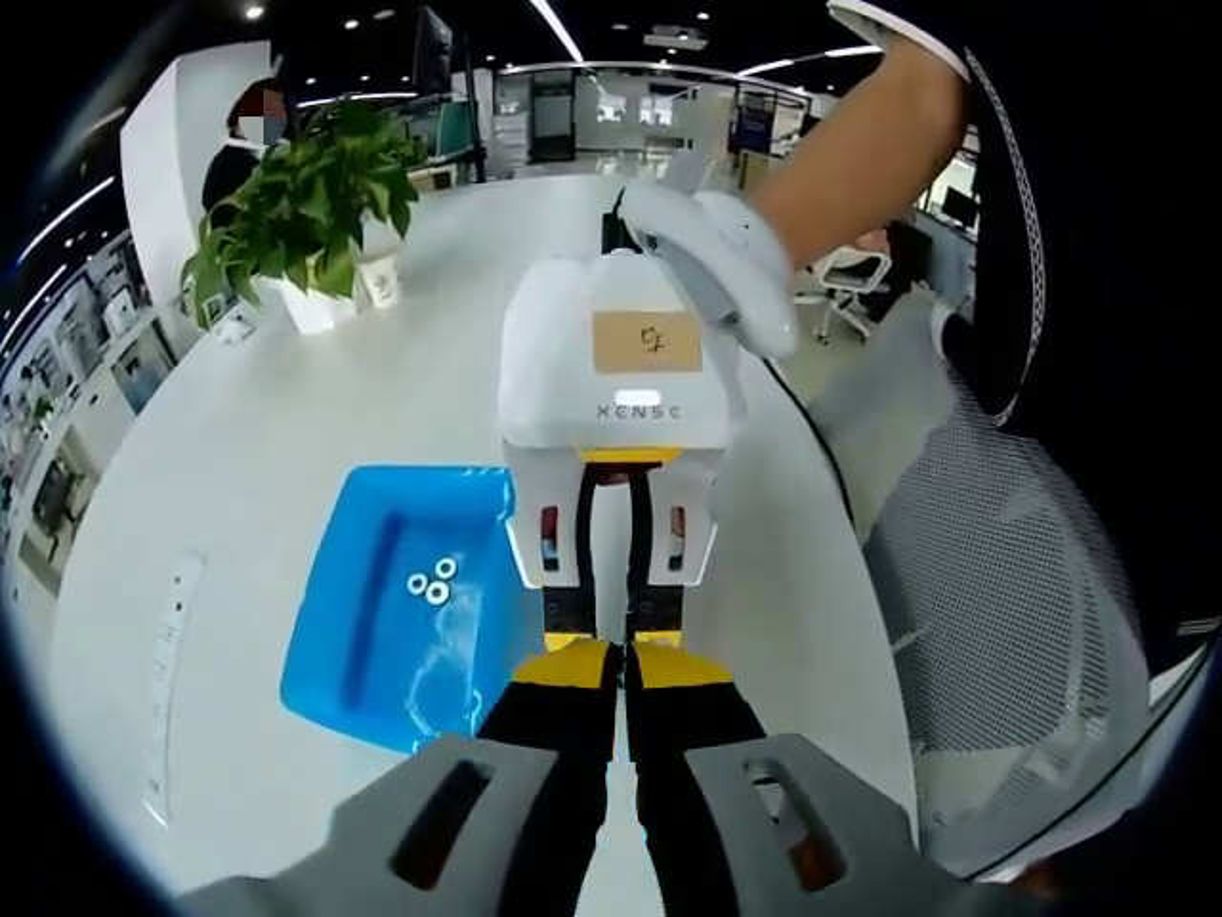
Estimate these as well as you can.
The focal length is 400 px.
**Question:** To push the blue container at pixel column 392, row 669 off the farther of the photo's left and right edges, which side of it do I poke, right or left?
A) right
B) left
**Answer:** B)

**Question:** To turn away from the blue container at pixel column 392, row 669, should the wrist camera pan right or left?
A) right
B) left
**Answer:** A)

